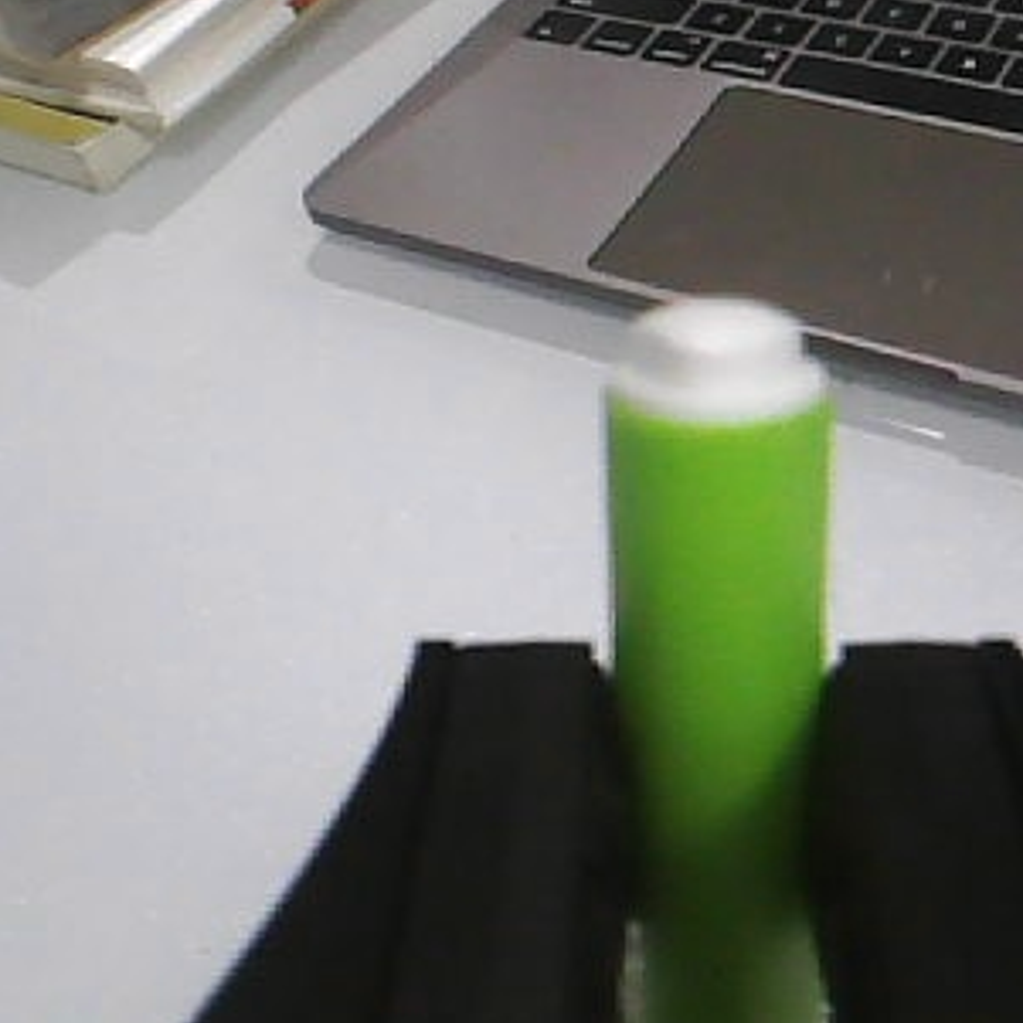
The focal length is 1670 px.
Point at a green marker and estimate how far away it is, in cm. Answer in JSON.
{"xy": [718, 395], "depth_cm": 9.9}
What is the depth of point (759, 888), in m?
0.110
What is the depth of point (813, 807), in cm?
10.6
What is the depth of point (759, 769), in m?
0.107
